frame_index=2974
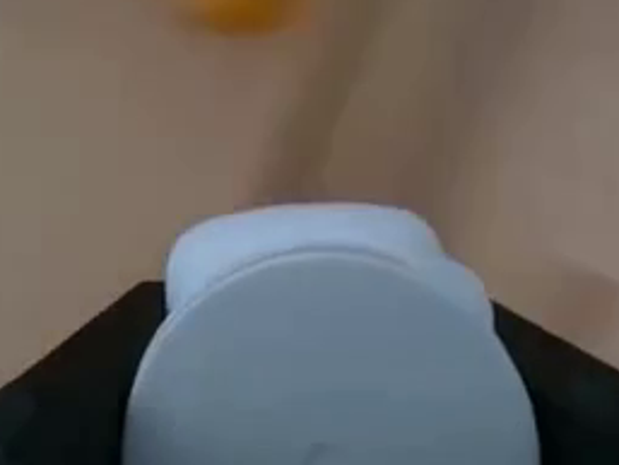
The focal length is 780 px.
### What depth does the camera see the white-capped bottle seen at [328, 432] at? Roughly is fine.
72 mm

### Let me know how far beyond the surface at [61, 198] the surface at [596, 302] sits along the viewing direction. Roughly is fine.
32 mm

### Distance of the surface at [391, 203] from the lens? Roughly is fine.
226 mm

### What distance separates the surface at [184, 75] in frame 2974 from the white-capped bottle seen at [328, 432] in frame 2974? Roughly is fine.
133 mm

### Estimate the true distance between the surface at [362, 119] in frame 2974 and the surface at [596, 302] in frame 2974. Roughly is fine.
81 mm

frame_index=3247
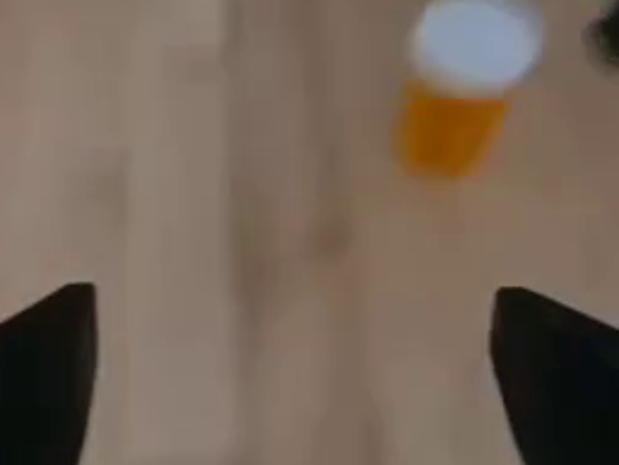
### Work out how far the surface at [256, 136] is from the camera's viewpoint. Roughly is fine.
349 mm

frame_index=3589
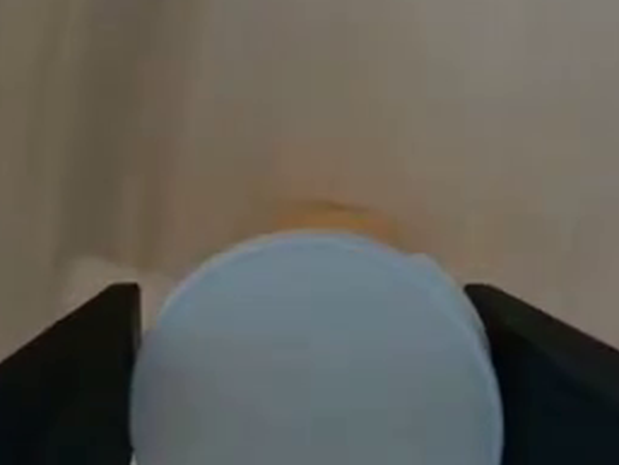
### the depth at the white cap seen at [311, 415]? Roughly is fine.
90 mm

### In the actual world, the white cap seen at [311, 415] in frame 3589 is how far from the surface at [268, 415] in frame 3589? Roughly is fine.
5 mm

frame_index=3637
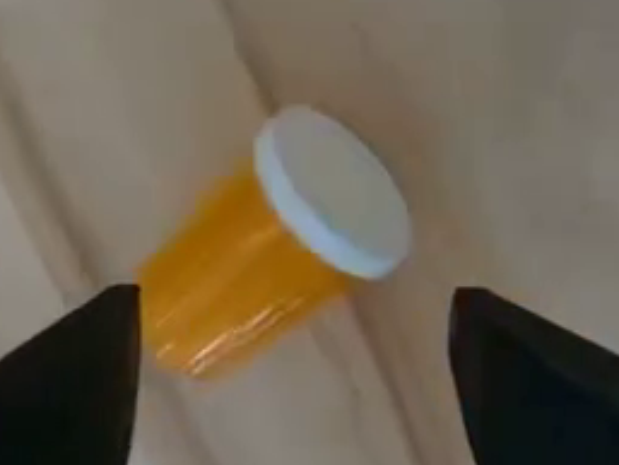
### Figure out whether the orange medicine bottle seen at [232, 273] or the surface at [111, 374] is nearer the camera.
the surface at [111, 374]

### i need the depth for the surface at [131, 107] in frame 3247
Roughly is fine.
352 mm

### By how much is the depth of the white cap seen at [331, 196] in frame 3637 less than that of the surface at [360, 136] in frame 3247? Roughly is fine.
171 mm

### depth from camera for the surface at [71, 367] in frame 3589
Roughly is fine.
77 mm

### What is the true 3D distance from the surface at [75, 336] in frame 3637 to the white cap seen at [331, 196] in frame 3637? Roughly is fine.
103 mm

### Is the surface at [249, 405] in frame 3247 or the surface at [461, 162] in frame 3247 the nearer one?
the surface at [249, 405] in frame 3247

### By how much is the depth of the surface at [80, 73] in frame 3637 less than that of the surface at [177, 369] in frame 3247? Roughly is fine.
79 mm

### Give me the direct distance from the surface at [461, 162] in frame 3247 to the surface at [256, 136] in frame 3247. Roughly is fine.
90 mm

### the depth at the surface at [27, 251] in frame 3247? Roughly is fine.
314 mm

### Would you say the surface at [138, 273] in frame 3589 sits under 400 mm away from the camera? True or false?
true

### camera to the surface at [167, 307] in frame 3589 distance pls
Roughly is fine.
88 mm

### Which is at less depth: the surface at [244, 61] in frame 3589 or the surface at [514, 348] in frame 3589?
the surface at [514, 348] in frame 3589

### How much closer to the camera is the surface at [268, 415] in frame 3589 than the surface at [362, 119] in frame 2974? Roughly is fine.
139 mm

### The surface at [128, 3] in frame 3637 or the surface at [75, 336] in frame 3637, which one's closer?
the surface at [75, 336] in frame 3637

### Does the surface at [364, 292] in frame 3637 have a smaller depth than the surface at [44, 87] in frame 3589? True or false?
false

